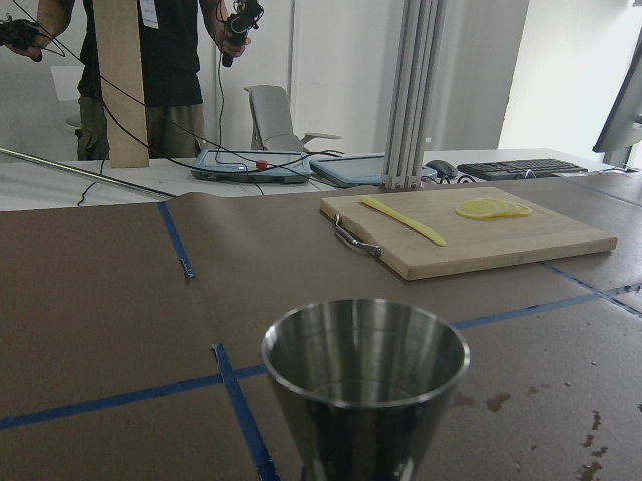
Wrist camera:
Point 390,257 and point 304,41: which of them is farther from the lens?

Point 304,41

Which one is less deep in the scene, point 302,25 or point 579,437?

Point 579,437

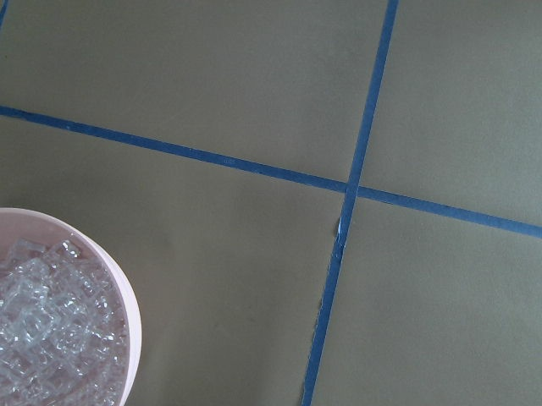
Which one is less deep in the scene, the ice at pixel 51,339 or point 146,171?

The ice at pixel 51,339

